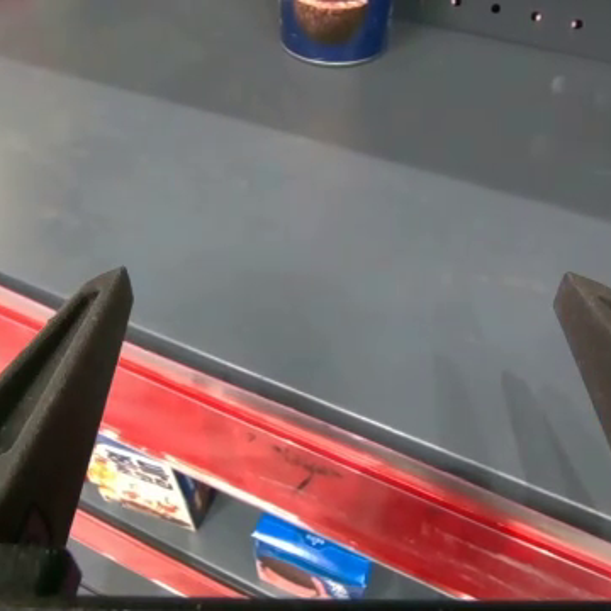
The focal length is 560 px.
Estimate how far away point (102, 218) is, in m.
0.238
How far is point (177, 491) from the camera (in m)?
0.466
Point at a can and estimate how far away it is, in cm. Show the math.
Pixel: (331, 28)
Opposite edges: (280, 33), (386, 33)
Apparent size = 386 - 280 = 106 px
Real size ≈ 6.2 cm
Depth = focal length · real size / apparent size = 560 · 6.2 / 106 = 32.8 cm
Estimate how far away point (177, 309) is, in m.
0.209
